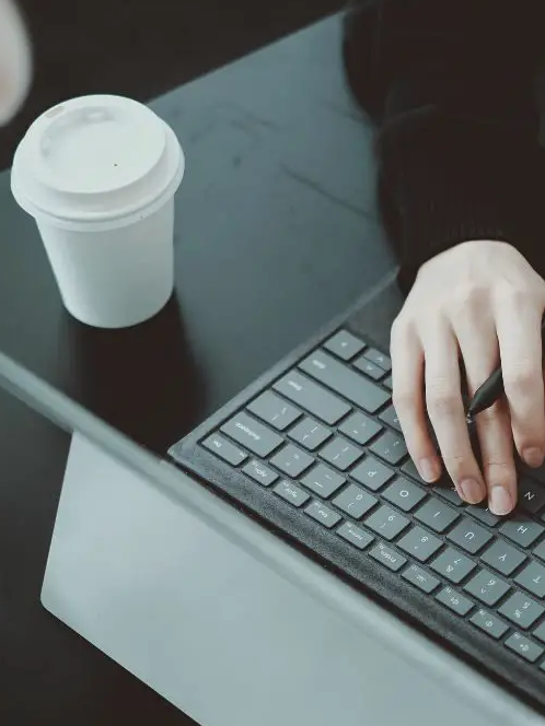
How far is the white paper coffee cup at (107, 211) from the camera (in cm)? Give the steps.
Opposite edges: (100, 95), (100, 329)
Physical size ≈ 13.3 cm
Size in the image = 329 − 95 = 234 px
Focal length ≈ 1210 px
Distance from the camera = focal length × physical size ÷ size in the image = 1210 × 13.3 ÷ 234 = 68.8 cm
